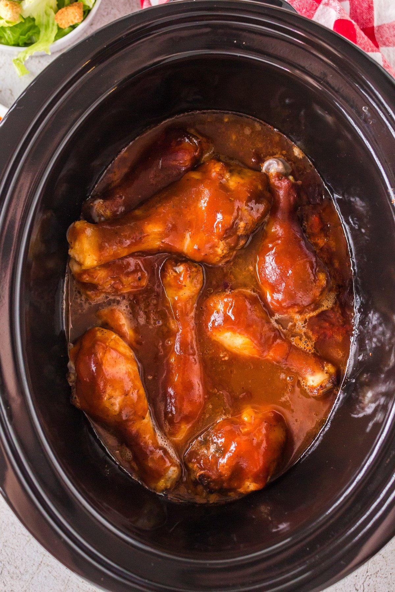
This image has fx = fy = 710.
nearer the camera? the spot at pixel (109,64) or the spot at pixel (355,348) spot at pixel (109,64)
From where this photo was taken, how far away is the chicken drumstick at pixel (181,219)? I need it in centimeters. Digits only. 44.4
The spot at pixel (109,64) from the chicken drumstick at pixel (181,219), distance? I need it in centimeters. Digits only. 10.1
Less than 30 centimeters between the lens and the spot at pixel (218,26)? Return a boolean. False
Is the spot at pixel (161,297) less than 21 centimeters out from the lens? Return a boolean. False
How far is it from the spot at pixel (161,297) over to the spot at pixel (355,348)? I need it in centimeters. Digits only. 13.9
